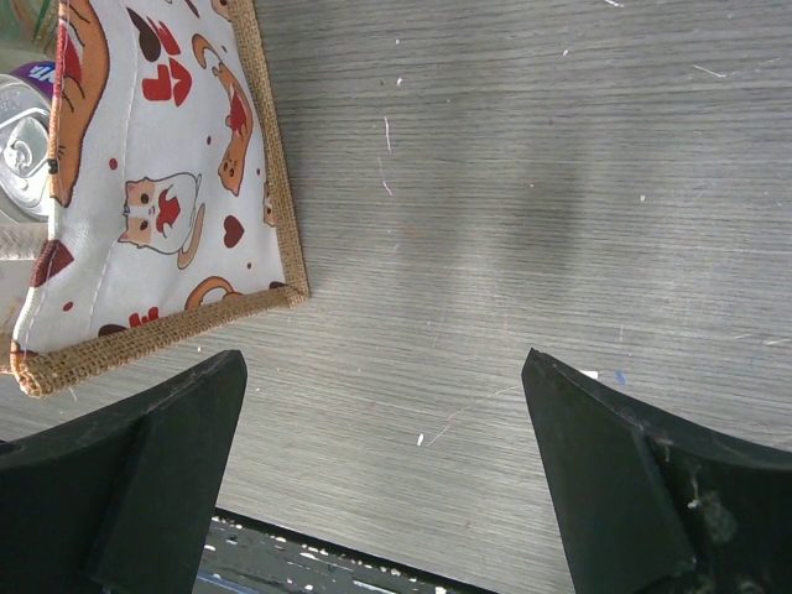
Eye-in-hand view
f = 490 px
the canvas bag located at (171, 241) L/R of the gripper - Left.
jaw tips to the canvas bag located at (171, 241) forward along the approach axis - 6.0 centimetres.
